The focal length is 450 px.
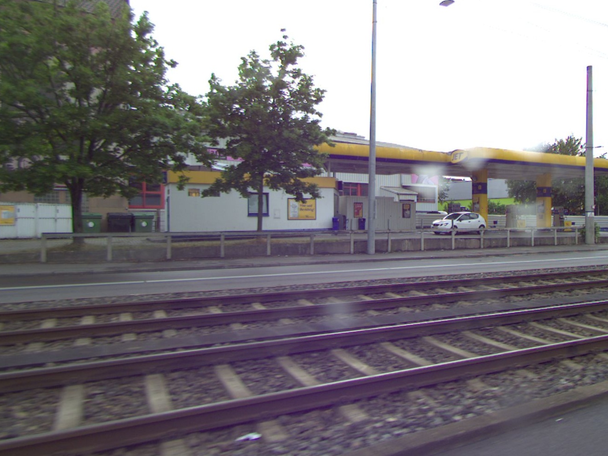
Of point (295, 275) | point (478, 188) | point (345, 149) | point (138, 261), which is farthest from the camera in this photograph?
point (478, 188)

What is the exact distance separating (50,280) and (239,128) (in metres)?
9.59

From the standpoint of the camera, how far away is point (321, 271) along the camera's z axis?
13343 millimetres

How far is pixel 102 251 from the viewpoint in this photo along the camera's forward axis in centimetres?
1705

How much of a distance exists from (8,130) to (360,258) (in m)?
12.4

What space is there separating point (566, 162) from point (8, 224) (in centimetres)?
3442

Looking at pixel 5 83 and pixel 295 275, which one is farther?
pixel 5 83

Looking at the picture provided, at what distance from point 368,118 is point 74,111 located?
11.6m

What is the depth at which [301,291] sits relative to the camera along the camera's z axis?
29.0ft

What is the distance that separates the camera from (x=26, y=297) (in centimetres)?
814

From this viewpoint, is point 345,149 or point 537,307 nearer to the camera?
point 537,307

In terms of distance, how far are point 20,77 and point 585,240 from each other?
94.8 feet

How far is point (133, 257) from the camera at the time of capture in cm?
1727

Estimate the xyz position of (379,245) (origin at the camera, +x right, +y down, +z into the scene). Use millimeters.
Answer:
(3620, 795, 21511)

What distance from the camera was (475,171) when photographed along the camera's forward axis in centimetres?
3187

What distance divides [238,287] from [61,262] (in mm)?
8853

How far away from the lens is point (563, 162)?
2995cm

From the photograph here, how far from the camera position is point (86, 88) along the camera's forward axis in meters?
15.8

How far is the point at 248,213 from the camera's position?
2552 cm

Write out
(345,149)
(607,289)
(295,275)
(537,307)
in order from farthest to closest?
(345,149) > (295,275) > (607,289) > (537,307)

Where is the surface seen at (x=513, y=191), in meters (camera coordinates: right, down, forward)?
(31.76, -5.34, 65.81)

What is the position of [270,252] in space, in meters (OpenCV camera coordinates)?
(-1.34, 0.98, 19.03)
